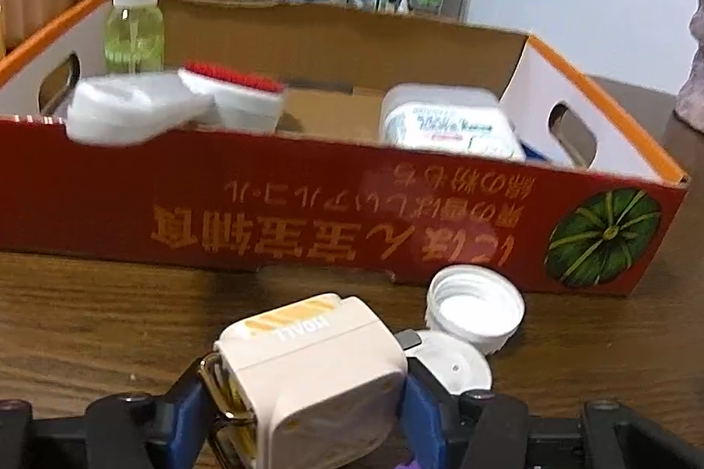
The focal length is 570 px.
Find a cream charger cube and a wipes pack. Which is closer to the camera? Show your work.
Cream charger cube: pixel (312, 393), depth ≈ 12.0 cm
Wipes pack: pixel (452, 124), depth ≈ 25.0 cm
Comparison: 12.0 < 25.0
Answer: cream charger cube
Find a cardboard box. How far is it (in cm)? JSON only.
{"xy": [236, 211], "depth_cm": 21.9}
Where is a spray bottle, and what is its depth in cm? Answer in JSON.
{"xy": [134, 19], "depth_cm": 25.9}
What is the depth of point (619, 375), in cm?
21.5
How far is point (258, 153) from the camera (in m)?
0.202
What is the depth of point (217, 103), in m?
0.243
